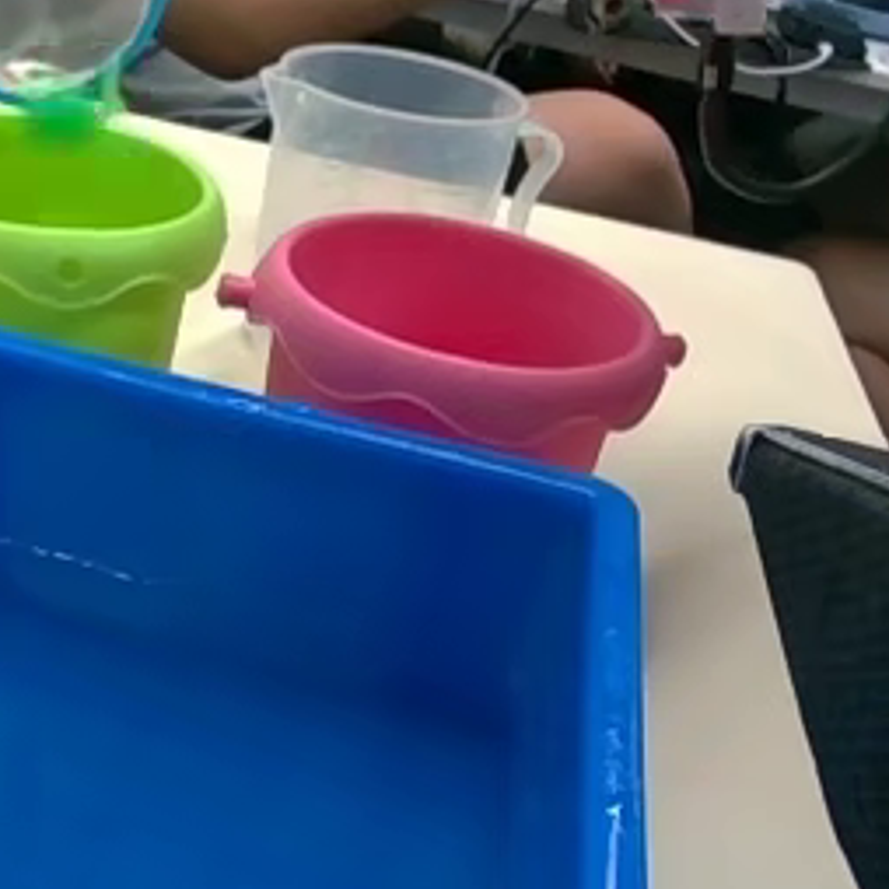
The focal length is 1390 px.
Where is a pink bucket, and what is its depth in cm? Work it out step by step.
Position in the image: (453, 365)
Edges: (236, 276), (664, 381)
Apparent size = √((664 - 236)² + (381 - 276)²) = 441 px
Real size ≈ 11.7 cm
Depth = focal length · real size / apparent size = 1390 · 11.7 / 441 = 36.9 cm
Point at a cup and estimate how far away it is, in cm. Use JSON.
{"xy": [376, 127], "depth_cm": 48.2}
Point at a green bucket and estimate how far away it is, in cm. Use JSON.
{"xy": [89, 260], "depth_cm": 36.8}
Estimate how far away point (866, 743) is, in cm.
8.1
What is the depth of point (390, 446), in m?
0.316
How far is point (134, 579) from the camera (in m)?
0.342
